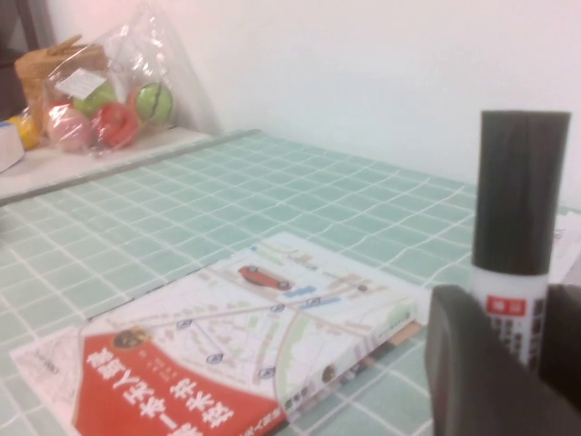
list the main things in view marker-like object, dark gripper, printed box or book, papers, bagged fruit-like items, wicker basket, tiled surface
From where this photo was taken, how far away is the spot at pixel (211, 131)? 105.3cm.
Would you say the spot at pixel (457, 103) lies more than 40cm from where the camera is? Yes.
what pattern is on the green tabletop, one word grid
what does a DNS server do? It translates domain names into IP addresses so computers can find each other on a network.
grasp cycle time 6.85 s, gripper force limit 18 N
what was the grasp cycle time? The grasp cycle time was 6.85 s.
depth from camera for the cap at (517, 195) 10.2cm.
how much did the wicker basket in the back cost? can't tell from the photo
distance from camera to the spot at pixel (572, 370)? 9.8cm.
